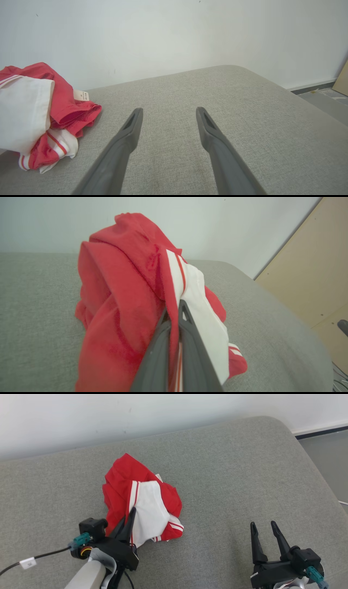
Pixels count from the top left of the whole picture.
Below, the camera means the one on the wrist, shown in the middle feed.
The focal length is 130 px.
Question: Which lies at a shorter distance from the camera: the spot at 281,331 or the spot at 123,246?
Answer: the spot at 123,246

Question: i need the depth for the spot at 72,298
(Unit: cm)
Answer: 16.1 cm

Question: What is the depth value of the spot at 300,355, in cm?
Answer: 27.9 cm

